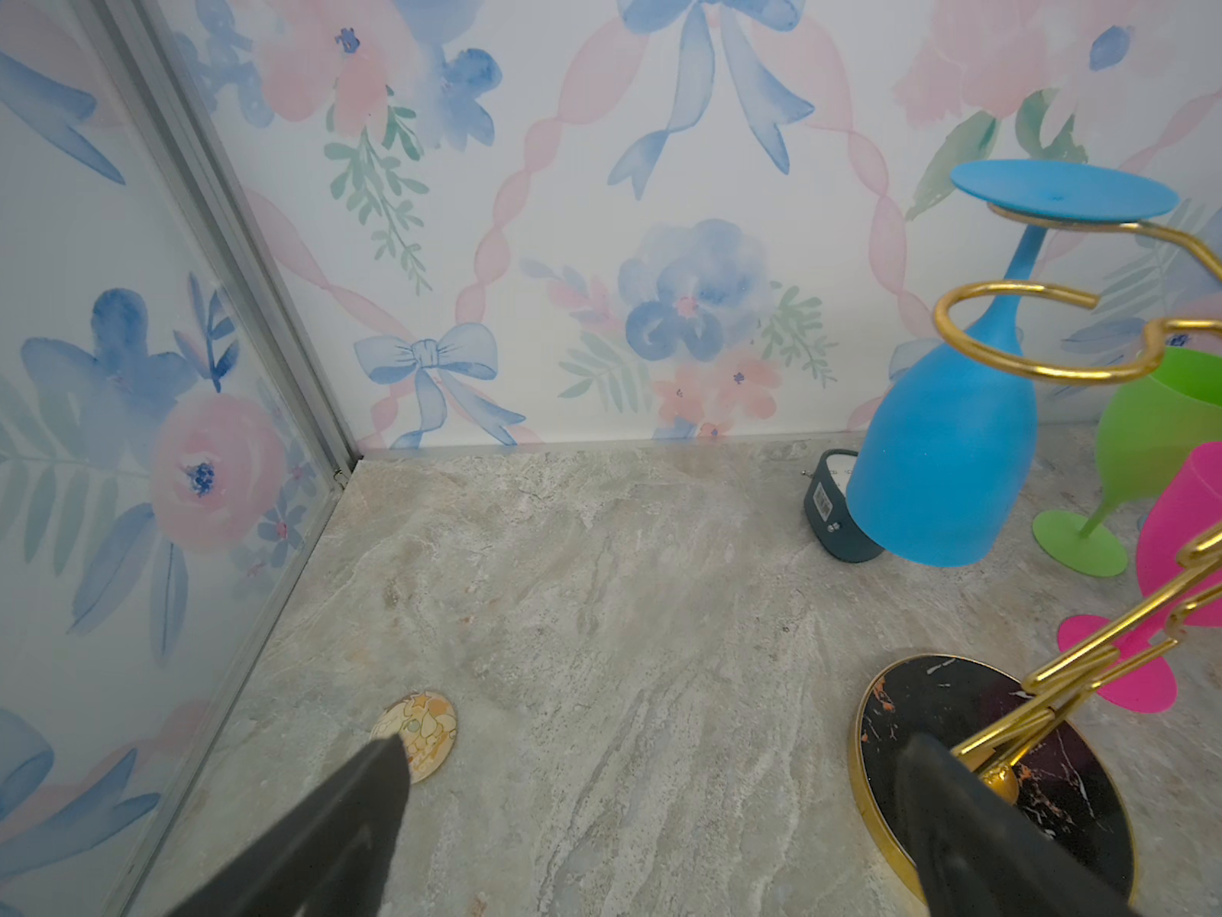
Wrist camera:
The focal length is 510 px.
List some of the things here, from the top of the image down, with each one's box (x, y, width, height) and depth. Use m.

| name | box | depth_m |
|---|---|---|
| blue plastic wine glass | [846, 160, 332, 407] | 0.246 |
| round beige coaster | [371, 692, 86, 92] | 0.355 |

